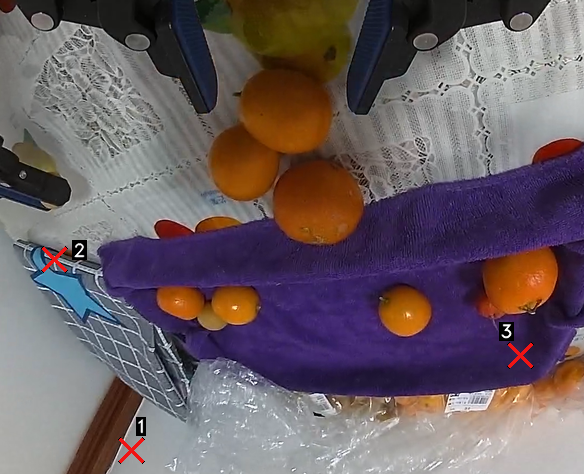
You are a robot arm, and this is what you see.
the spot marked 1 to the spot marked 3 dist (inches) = 27.5
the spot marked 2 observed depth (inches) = 12.7
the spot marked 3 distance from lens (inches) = 8.8
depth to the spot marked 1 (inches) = 21.1
